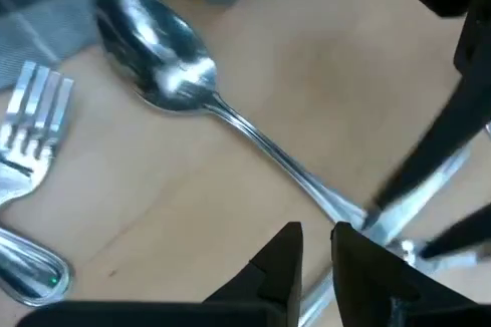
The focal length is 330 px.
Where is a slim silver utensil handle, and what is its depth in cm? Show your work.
Location: (336, 210)
Endpoints: (214, 99), (351, 221)
Size in pixels = √((351 − 214)² + (221 − 99)²) = 183 px
Actual size ≈ 9.6 cm
Depth = focal length × actual size / size in pixels = 330 × 9.6 / 183 = 17.3 cm
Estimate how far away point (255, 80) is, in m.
0.164
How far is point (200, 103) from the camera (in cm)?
15.2
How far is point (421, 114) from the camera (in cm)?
20.0
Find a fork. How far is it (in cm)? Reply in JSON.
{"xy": [22, 151], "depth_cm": 12.9}
